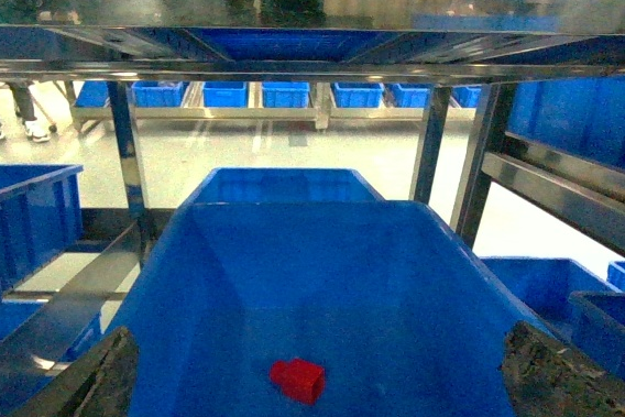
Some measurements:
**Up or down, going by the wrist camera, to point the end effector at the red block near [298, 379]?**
down

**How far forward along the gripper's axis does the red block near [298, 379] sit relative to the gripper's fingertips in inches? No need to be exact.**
about 11 inches

